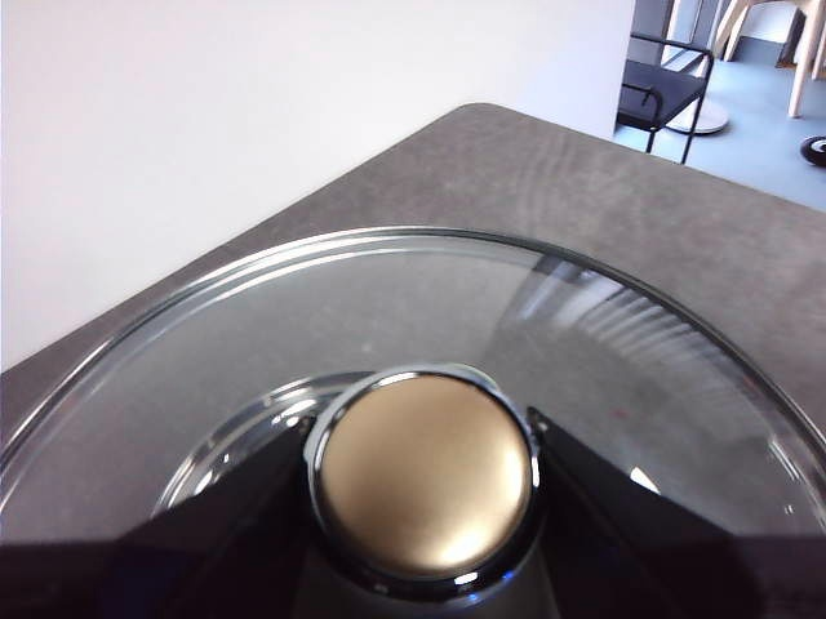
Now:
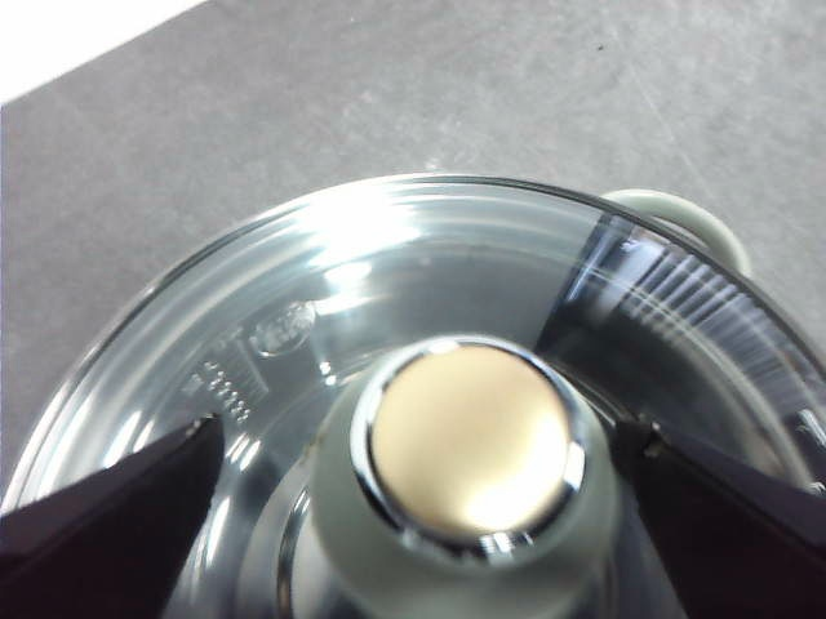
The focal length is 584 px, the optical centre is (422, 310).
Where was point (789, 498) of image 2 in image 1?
on the gripper
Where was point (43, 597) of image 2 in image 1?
on the gripper
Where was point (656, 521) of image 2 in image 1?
on the gripper
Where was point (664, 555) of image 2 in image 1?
on the gripper
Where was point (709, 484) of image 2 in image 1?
on the gripper
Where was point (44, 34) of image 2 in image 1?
[115, 278]
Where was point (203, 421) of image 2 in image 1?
on the gripper
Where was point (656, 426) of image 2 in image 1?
on the gripper
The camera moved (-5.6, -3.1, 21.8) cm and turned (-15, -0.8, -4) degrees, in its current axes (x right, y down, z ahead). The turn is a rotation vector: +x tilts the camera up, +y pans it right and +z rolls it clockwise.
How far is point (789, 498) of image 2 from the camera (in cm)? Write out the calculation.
In image 1: it moves with the camera, so can't triangulate
Estimated depth ≈ 9.0 cm
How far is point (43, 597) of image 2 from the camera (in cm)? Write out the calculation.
In image 1: it moves with the camera, so can't triangulate
Estimated depth ≈ 7.7 cm
